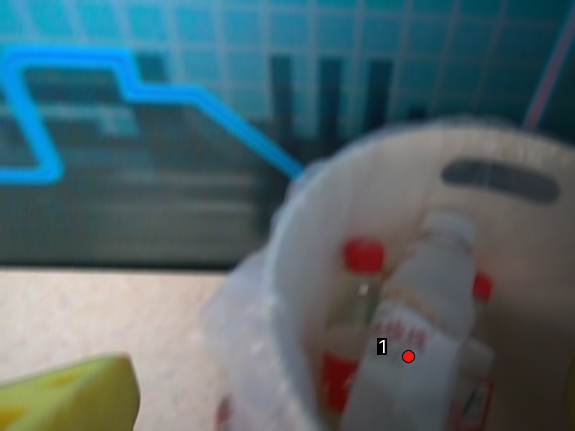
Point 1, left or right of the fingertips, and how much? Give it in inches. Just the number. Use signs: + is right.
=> +1.5
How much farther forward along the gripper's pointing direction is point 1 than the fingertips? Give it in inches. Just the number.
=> 5.8
